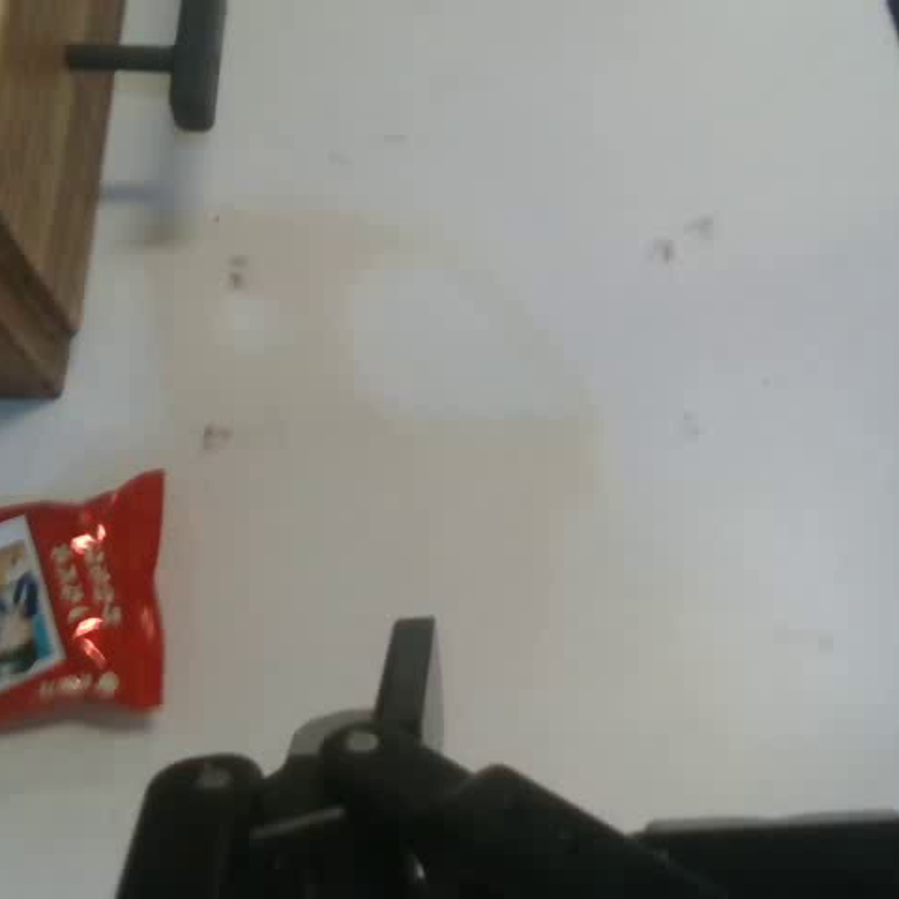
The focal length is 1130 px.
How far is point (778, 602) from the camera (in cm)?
41.7
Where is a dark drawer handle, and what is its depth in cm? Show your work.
Position in the image: (193, 60)
Edges: (66, 51), (220, 67)
Apparent span = √((220 - 66)² + (67 - 51)²) = 155 px
True span ≈ 5.7 cm
Distance = focal length · true span / apparent span = 1130 · 5.7 / 155 = 41.6 cm
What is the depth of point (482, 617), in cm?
41.1
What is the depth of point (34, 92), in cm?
40.4
